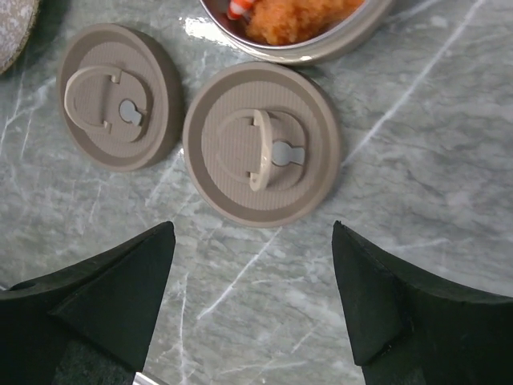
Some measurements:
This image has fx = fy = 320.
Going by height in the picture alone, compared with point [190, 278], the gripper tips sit higher.
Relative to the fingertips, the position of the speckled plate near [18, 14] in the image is higher.
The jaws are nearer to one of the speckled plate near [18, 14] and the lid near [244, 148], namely the lid.
